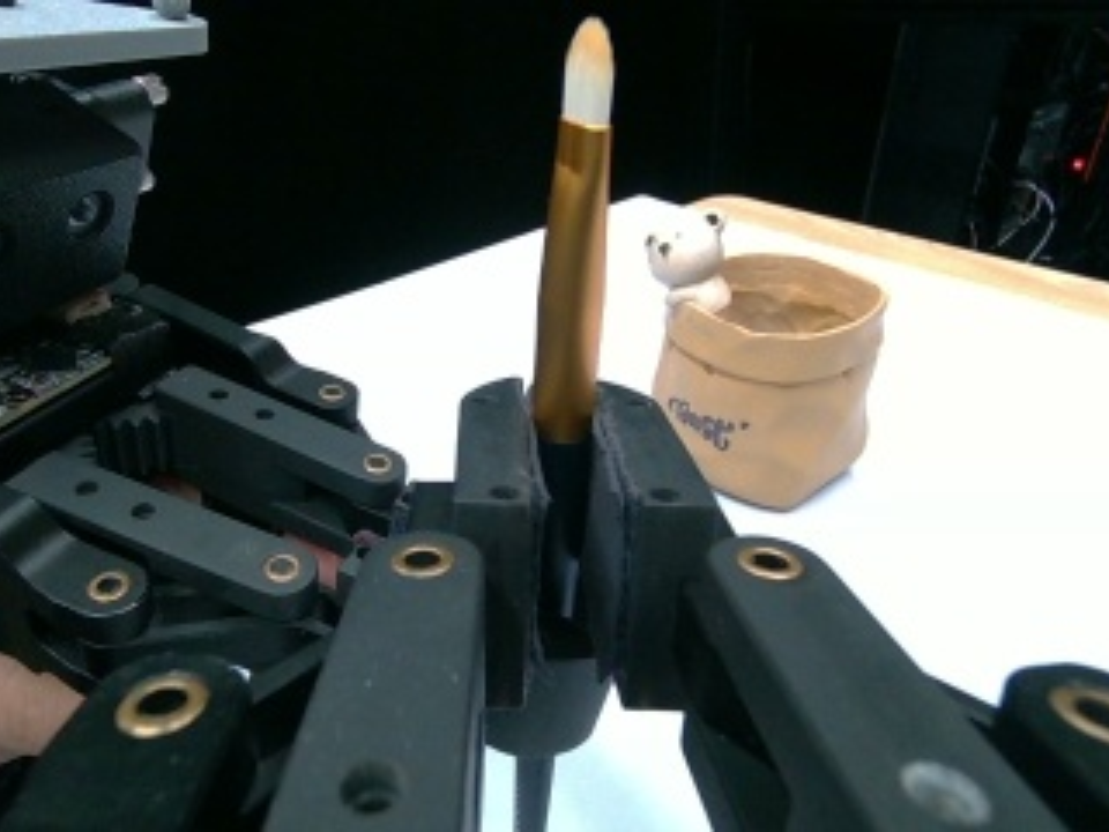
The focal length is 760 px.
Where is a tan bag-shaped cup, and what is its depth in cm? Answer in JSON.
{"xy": [767, 365], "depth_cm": 25.7}
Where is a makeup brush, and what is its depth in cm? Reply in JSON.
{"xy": [573, 268], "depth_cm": 8.8}
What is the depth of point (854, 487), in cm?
29.5
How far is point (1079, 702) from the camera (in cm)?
5.3
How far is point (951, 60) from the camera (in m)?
1.229
